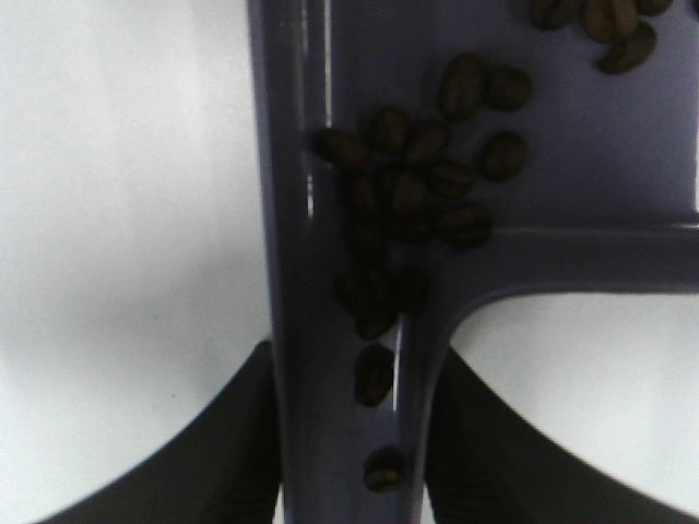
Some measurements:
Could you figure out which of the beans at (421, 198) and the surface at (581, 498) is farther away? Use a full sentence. In this photo, of the beans at (421, 198) and the surface at (581, 498), the more distant one is the beans at (421, 198).
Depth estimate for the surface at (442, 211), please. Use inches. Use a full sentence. The depth at the surface at (442, 211) is 4.8 in.
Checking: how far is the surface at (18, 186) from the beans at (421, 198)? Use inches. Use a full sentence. The direct distance between the surface at (18, 186) and the beans at (421, 198) works out to 3.7 in.
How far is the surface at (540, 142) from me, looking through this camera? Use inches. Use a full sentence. From the look of it, the surface at (540, 142) is 4.6 in from the camera.
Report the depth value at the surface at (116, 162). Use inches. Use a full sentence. The camera sees the surface at (116, 162) at a depth of 5.0 in.
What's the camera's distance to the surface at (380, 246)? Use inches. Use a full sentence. Along the camera's viewing axis, the surface at (380, 246) is 4.7 in out.
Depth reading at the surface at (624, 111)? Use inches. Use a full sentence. The image puts the surface at (624, 111) at a depth of 4.6 in.
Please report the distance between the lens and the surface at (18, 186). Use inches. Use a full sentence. Measured from the camera, the surface at (18, 186) is 5.0 in away.
